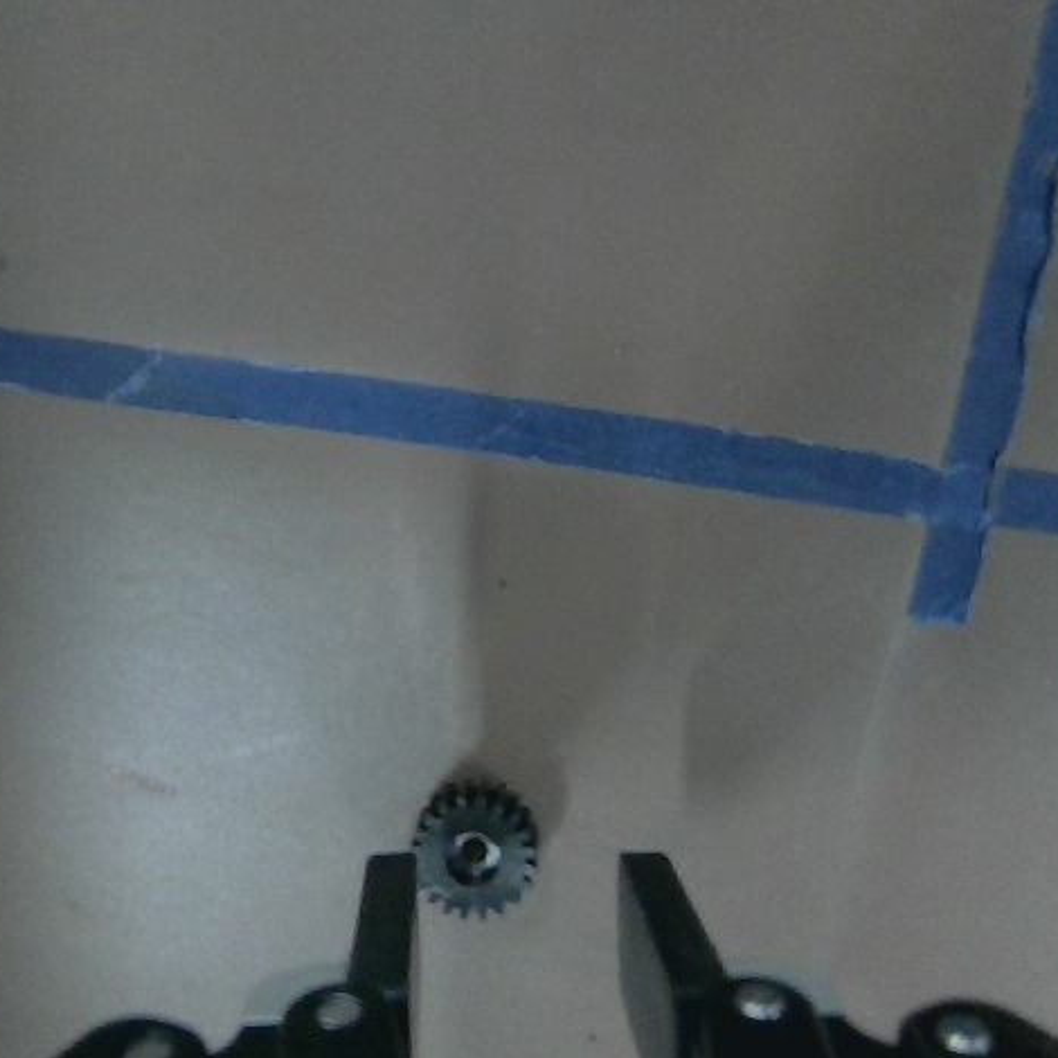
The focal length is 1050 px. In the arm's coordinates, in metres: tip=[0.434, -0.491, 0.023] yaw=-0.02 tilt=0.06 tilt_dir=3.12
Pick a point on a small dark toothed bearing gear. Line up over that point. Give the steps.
Small dark toothed bearing gear: at (476, 838)
Where the gripper would land: (514, 850)
Gap right in the picture ≈ -0.007 m
Gap up in the picture ≈ 0.002 m
Picture right, in the arm's axes = (cos(yaw), sin(yaw)) = (cos(-0.02), sin(-0.02)) = (1.000, -0.020)
Picture up, in the arm's axes = (-sin(yaw), cos(yaw)) = (0.020, 1.000)
Move = gap right · picture right + gap up · picture up = -0.007 · (1.000, -0.020) + 0.002 · (0.020, 1.000) = (-0.007, 0.002) m
Goal = tip + move = (0.434, -0.491) + (-0.007, 0.002) = (0.427, -0.489) m
Length of the move = √((-0.007)² + 0.002²) = 0.007 m
Lined up before the move (within 0.02 m)? 0.007 < 0.02, so yes
